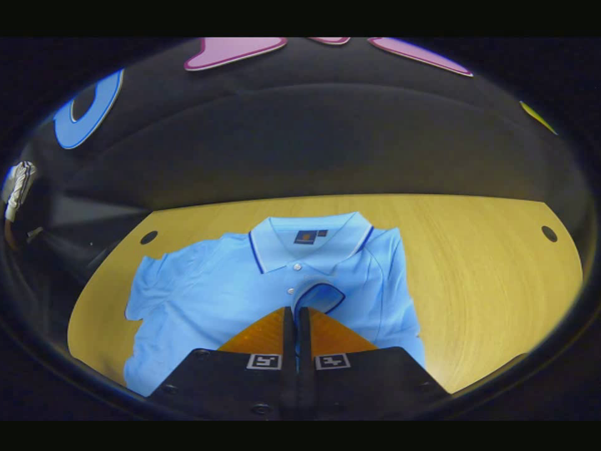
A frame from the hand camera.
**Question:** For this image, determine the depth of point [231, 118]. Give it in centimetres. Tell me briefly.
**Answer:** The depth is 22.5 centimeters.

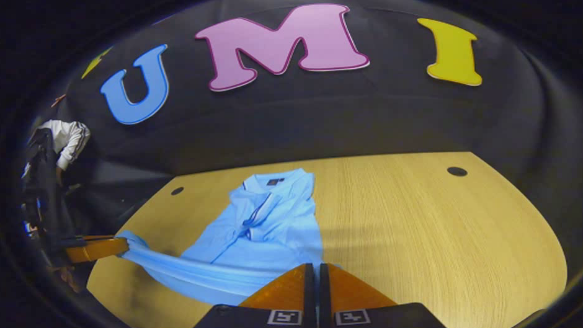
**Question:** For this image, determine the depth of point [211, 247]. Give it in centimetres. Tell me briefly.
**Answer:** The depth is 30.6 centimeters.

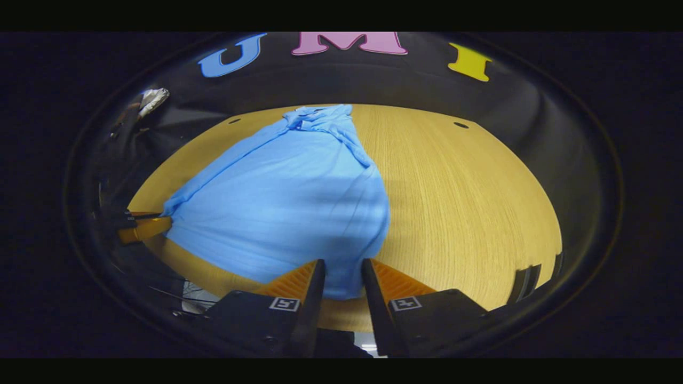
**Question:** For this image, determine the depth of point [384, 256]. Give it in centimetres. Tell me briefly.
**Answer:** The depth is 15.4 centimeters.

